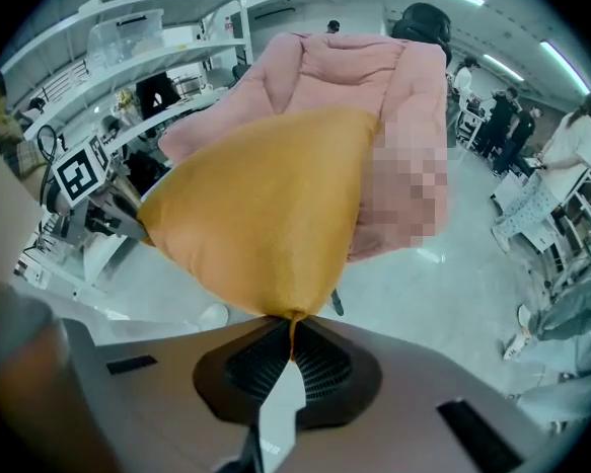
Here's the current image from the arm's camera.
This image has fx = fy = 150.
Along the viewing direction, how far away is the point at (383, 316)? Answer in inches. Answer: about 23.0 inches
40 inches: is the point at (283, 107) farther than that from the camera? Answer: nope
The point at (168, 165) or the point at (282, 99): which one is farther away from the camera? Answer: the point at (168, 165)
Of the point at (202, 115) and the point at (430, 307), is the latter farther from the camera? Answer: yep
Q: distance between the point at (202, 115) and the point at (430, 307)? Answer in inches. Answer: about 46.3 inches
How far is the point at (351, 285) from where the picture was taken? Answer in inches. Answer: about 26.5 inches
Length of the straight line joining the point at (383, 316) and the point at (282, 99)? Answer in inches. Answer: about 38.7 inches
